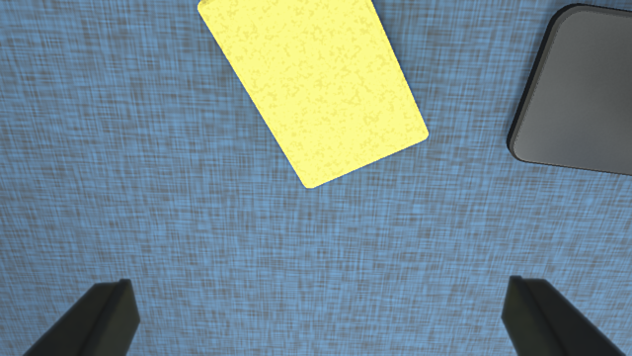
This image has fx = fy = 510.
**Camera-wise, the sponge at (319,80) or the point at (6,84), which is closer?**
the sponge at (319,80)

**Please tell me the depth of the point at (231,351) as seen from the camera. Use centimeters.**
~32.6 cm

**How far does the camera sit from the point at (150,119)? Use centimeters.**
~24.4 cm

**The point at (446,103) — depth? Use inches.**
~9.4 in

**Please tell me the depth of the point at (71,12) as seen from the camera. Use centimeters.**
~21.9 cm

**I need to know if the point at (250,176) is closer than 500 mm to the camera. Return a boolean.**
true

